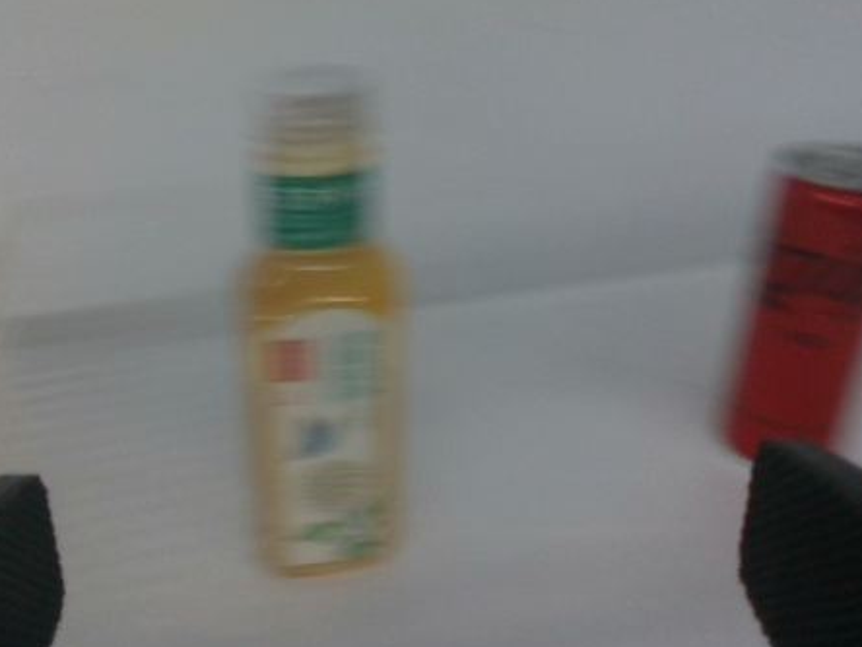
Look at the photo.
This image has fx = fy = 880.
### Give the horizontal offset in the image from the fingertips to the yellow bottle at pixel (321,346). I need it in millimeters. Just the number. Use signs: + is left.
+19

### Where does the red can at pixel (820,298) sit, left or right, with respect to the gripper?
right

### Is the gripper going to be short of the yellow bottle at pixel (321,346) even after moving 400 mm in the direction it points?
No

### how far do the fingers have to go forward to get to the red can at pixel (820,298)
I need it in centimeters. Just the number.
23.5

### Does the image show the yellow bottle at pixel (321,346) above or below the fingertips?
Above

